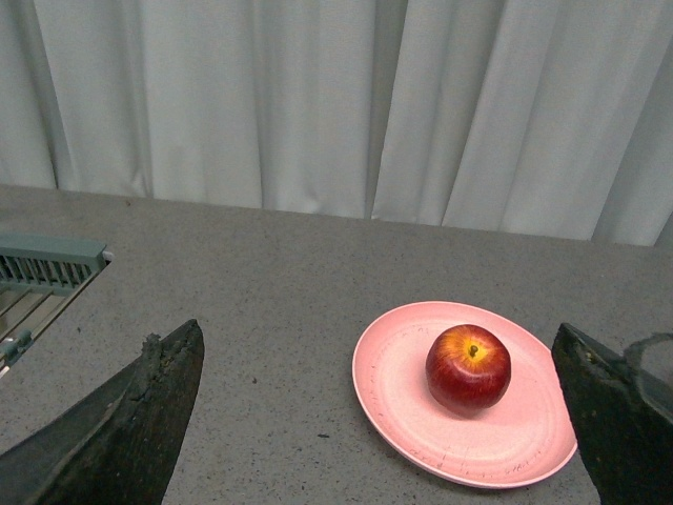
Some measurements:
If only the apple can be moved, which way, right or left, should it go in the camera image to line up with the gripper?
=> Left
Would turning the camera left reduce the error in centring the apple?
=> No
